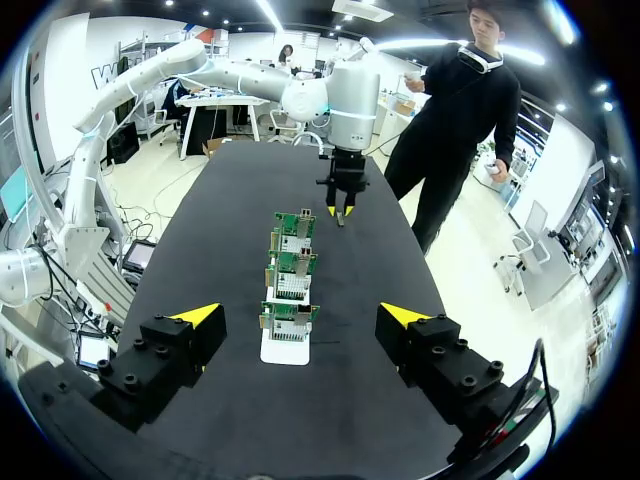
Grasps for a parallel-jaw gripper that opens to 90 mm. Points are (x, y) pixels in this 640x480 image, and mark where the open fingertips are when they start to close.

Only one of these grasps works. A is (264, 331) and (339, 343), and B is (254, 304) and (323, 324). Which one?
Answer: B

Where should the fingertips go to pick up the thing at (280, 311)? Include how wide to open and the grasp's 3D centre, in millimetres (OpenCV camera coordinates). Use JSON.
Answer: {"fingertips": [[253, 304], [325, 320]], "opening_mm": 88, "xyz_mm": [-23, 94, 238]}

